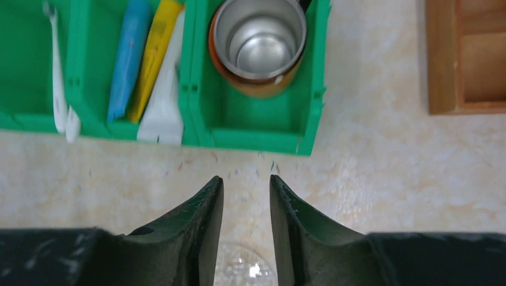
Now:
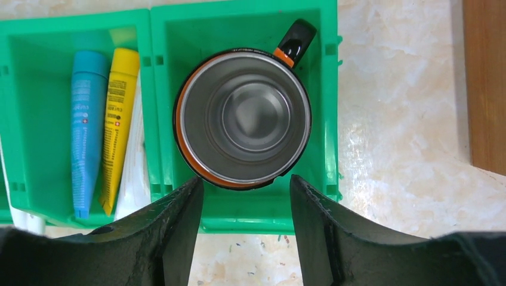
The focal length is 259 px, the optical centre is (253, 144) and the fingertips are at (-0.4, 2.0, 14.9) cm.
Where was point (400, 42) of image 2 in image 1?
[379, 18]
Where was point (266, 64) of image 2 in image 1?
[283, 4]
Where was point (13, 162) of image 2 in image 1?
[74, 64]
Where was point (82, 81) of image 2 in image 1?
[132, 17]
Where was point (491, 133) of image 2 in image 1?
[441, 83]
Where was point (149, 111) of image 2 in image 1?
[187, 32]
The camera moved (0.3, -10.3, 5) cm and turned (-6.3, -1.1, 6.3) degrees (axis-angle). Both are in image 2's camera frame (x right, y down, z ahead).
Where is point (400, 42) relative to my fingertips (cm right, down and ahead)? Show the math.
In image 1: (379, 18)
Lens distortion: small
With the camera's turn undone = (379, 18) rotated by (6.3, 1.1, -6.3) degrees = (376, -36)
Disparity in y = -36 - 42 = -78 px
Pixels from centre = -36 - 144 = -180 px
Depth = (focal length * move down - pixels from centre * move ahead) / disparity = (259 * (-10.3) - (-180) * 5) / (-78) = (-2667.7 - (-900)) / (-78) = -1767.7 / (-78) = 22.7 cm
Right of the camera ~ 13.1 cm
Down from the camera ~ -9.1 cm
From the fingertips = (right, down, depth) - fingertips = (13.1, -9.1, 22.7) - (-0.4, 2.0, 14.9) = (13.5, -11.1, 7.8) cm
Between the fingers? no
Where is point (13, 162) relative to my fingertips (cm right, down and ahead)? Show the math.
In image 1: (74, 64)
Lens distortion: small
With the camera's turn undone = (74, 64) rotated by (6.3, 1.1, -6.3) degrees = (65, 54)
Disparity in y = 54 - 162 = -108 px
Pixels from centre = 54 - 144 = -90 px
Depth = (focal length * move down - pixels from centre * move ahead) / disparity = (259 * (-10.3) - (-90) * 5) / (-108) = (-2667.7 - (-450)) / (-108) = -2217.7 / (-108) = 20.5 cm
Right of the camera ~ -19.3 cm
Down from the camera ~ 1.5 cm
From the fingertips = (right, down, depth) - fingertips = (-19.3, 1.5, 20.5) - (-0.4, 2.0, 14.9) = (-18.9, -0.5, 5.6) cm
Between the fingers? no
